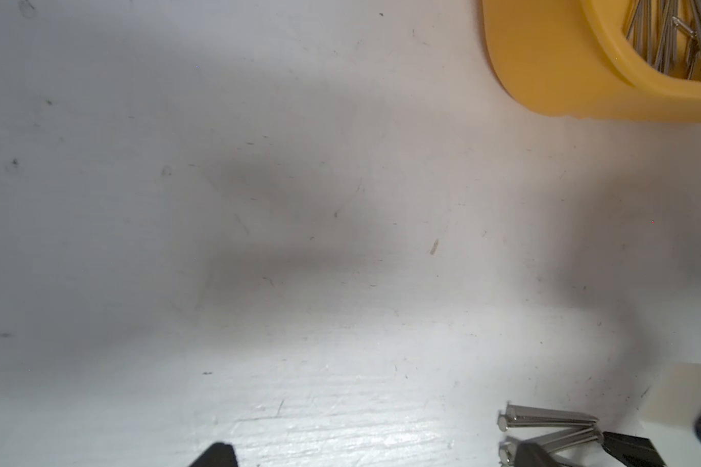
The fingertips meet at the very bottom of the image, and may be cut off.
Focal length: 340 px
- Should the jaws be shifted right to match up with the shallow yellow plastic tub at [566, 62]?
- yes
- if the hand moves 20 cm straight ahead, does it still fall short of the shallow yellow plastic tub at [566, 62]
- no
